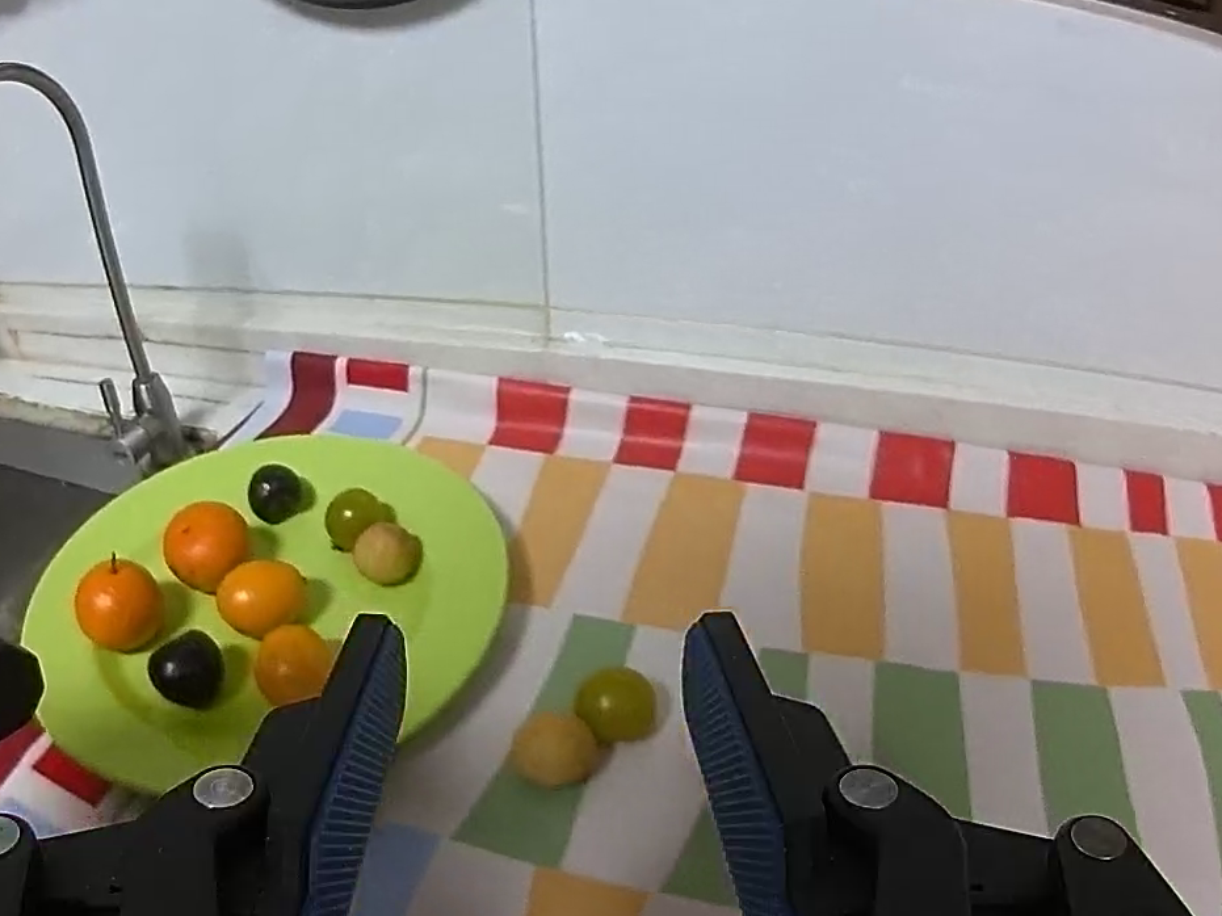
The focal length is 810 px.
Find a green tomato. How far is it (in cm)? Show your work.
Pixel: (614, 702)
Edges: (574, 709), (655, 700)
Apparent size = sqrt((655 - 574)**2 + (709 - 700)**2) = 81 px
Actual size ~ 2.8 cm
Distance = focal length * actual size / apparent size = 810 * 2.8 / 81 = 28.0 cm
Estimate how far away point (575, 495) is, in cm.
39.8
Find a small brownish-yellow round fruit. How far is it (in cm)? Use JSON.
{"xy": [557, 749], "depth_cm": 24.9}
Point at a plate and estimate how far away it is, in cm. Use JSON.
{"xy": [105, 714], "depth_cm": 26.5}
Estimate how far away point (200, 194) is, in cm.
46.6
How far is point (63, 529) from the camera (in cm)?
41.6
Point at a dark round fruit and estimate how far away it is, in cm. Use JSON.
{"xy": [185, 672], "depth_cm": 27.1}
